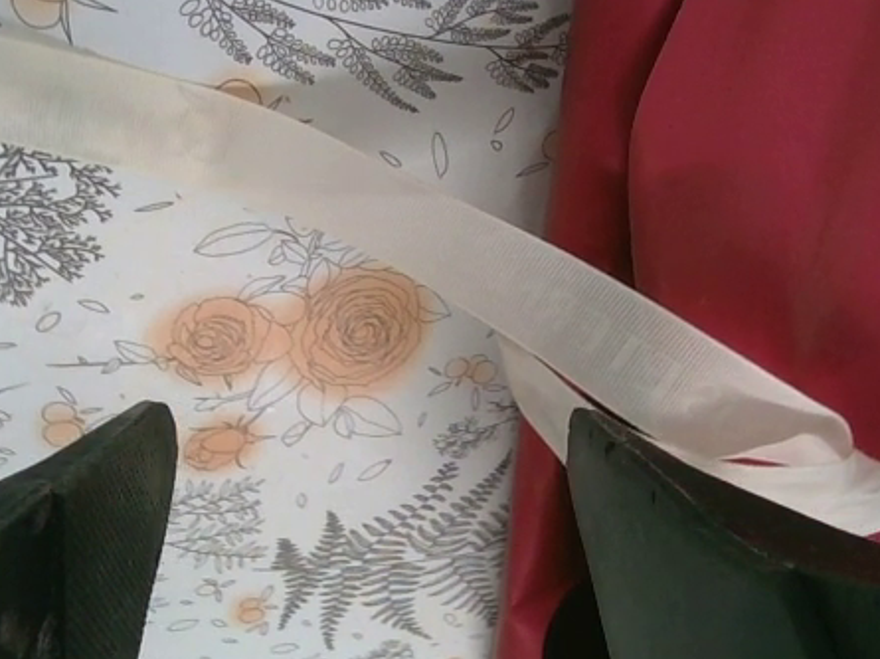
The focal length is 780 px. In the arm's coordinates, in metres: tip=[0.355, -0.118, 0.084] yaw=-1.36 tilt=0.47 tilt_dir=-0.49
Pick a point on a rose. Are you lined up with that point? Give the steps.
Rose: at (358, 331)
Spot straight below the gripper: (285, 262)
Gap right in the image ≈ 0.021 m
Gap up in the image ≈ -0.027 m
Image right, in the arm's axes = (cos(yaw), sin(yaw)) = (cos(-1.36), sin(-1.36)) = (0.209, -0.978)
Image up, in the arm's axes = (-sin(yaw), cos(yaw)) = (0.978, 0.209)
Move = gap right × image right + gap up × image up = 0.021 × (0.209, -0.978) + (-0.027) × (0.978, 0.209) = (-0.022, -0.026) m
Target = tip + move = (0.355, -0.118) + (-0.022, -0.026) = (0.333, -0.144) m
Distance to move = √((-0.022)² + (-0.026)²) = 0.034 m
Lined up (within 0.02 m)? 0.034 ≥ 0.02, so no
